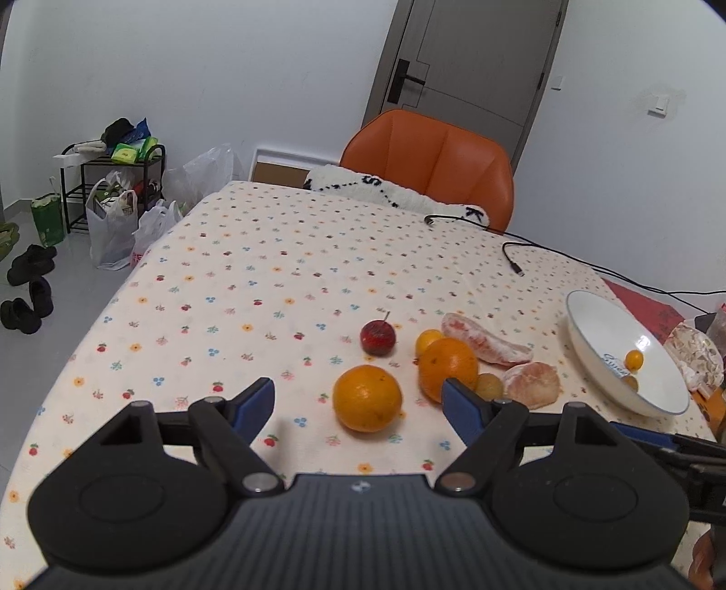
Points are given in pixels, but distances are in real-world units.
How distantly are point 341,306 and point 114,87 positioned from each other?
6.381 ft

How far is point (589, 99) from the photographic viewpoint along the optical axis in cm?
104.0

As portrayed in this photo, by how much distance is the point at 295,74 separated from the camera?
1313 mm

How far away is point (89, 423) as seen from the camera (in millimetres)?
132

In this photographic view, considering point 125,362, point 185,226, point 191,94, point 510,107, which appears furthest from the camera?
point 510,107

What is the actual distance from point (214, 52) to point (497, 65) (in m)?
1.405

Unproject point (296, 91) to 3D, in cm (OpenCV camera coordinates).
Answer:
(-30.3, -101.0, 136.4)

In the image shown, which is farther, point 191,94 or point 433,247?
point 191,94

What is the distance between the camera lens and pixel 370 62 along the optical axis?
130.7 centimetres

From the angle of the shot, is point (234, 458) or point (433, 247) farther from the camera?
point (433, 247)

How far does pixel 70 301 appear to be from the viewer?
1070 mm

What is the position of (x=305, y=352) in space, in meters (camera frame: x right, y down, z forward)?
(-0.038, 0.033, 0.226)

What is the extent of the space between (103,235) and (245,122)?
2.845ft

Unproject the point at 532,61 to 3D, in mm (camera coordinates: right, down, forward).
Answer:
(912, -1279, 1272)

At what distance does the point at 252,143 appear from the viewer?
1.494m

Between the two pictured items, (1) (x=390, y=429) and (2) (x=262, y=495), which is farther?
(1) (x=390, y=429)

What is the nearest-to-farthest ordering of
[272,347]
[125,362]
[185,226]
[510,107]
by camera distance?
1. [125,362]
2. [272,347]
3. [185,226]
4. [510,107]

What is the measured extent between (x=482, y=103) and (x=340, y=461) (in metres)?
1.798

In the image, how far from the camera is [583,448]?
6.2 centimetres

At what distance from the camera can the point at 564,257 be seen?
594mm

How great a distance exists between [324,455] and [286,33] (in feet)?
5.621

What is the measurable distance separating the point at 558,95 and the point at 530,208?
0.643m

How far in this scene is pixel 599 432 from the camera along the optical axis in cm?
7.4
